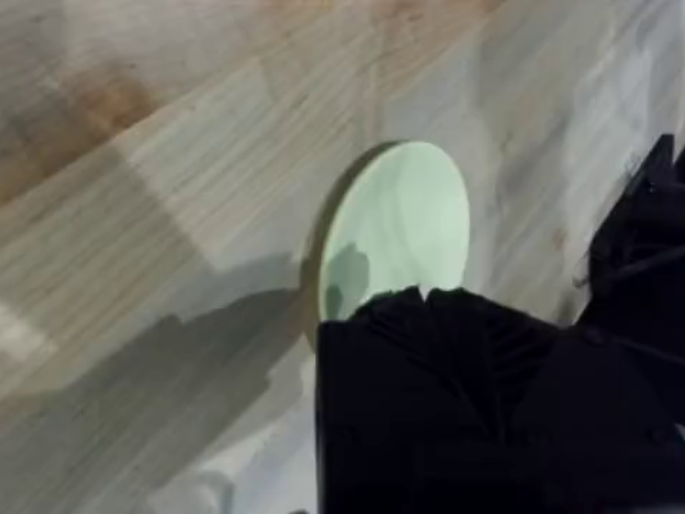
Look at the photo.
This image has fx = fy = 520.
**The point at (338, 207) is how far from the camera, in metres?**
approximately 0.217 metres

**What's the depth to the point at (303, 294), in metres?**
approximately 0.216 metres

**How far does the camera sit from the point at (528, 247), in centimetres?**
approximately 38.1 centimetres

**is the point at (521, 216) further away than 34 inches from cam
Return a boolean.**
false

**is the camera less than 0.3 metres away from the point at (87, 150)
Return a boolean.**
true

